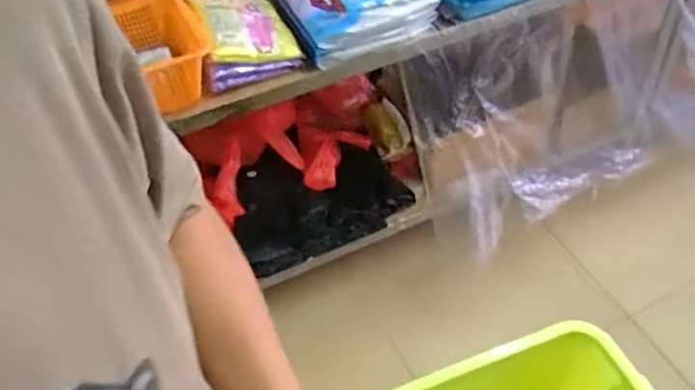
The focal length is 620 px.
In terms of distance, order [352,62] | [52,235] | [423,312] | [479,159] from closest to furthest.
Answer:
[52,235] → [352,62] → [479,159] → [423,312]

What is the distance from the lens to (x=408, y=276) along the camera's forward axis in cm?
176.7

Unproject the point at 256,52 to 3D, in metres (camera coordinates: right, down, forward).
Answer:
(-0.176, -0.284, 1.280)

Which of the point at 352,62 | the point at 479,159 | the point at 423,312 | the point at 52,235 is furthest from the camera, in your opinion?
the point at 423,312

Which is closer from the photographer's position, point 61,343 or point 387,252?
point 61,343

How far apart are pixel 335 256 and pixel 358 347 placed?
266 mm

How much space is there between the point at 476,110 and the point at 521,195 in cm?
34.3

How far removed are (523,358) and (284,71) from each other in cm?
73.5

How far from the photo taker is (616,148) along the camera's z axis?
189.1 cm

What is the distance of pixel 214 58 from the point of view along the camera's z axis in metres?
1.232

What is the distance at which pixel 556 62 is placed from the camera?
169.0cm

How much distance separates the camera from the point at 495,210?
1.689m

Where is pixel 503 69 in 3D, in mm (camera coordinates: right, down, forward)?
(377, -299, 1461)

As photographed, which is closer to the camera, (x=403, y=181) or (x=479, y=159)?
(x=479, y=159)

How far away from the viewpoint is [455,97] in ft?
4.707

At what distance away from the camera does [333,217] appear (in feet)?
5.677

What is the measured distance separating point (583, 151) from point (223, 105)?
1.105 m

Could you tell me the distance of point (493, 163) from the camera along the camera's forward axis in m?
1.605

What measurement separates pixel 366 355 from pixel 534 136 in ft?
2.543

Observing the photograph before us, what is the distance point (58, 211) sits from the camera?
0.853 ft

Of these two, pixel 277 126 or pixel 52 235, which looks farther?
pixel 277 126

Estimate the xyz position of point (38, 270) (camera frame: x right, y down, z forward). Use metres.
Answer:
(-0.119, 0.030, 0.250)

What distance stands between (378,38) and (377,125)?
0.506 metres
